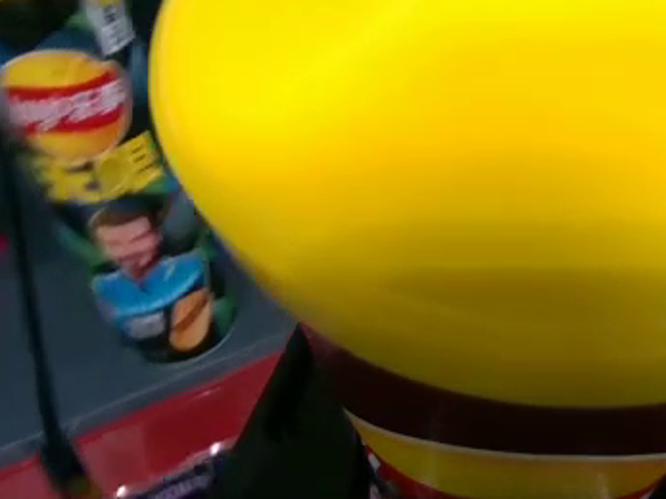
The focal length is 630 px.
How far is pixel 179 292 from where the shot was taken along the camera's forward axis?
1.102 feet

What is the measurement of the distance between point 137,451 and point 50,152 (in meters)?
0.160

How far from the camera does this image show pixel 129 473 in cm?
34.6

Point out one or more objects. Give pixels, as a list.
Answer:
- yellow lid (555, 152)

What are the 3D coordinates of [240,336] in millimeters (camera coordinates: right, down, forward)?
(-50, 49, 365)

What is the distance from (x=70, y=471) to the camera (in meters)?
0.344

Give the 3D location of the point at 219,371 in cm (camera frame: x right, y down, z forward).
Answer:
(-5.9, 6.6, 35.2)

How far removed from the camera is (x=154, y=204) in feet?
0.995

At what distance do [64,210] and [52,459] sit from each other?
13.1 centimetres

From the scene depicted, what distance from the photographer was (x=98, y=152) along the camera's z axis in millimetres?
281

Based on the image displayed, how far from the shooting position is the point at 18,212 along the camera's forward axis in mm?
481

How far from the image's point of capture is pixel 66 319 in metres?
0.399

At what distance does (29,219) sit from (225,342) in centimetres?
19.6

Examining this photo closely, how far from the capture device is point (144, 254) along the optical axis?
31.8 cm

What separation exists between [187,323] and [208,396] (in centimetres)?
4.0
